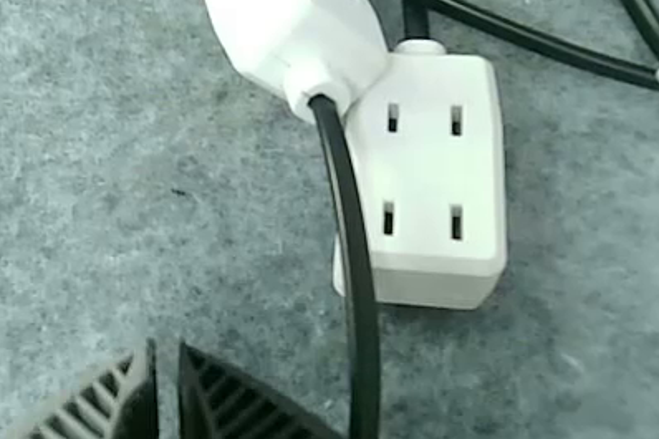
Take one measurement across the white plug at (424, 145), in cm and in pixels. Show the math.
Real size ~ 5.4 cm
Edge pixels: (420, 40), (431, 305)
Apparent size = sqrt((431 - 420)**2 + (305 - 40)**2) = 265 px
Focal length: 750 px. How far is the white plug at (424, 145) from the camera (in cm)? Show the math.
Distance from the camera = focal length * real size / apparent size = 750 * 5.4 / 265 = 15.3 cm
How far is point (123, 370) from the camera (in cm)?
12.1
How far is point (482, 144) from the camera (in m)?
0.140
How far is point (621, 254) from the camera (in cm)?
15.2
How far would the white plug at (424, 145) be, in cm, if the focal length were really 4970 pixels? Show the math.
Distance from the camera = focal length * real size / apparent size = 4970 * 5.4 / 265 = 101.3 cm
